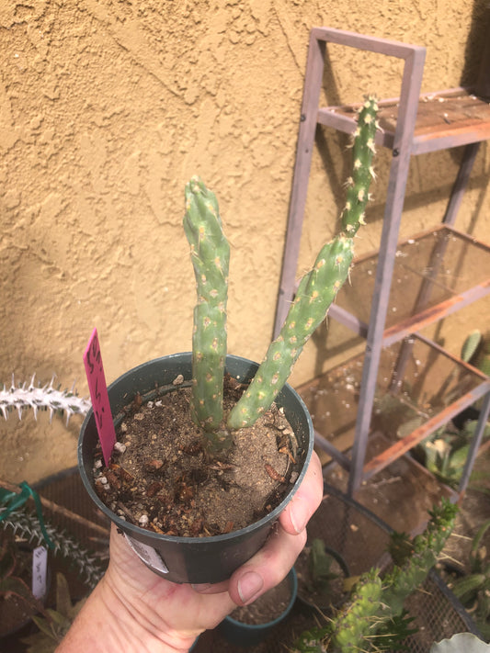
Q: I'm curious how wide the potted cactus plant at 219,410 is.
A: 96 mm.
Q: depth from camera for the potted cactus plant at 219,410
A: 322 mm.
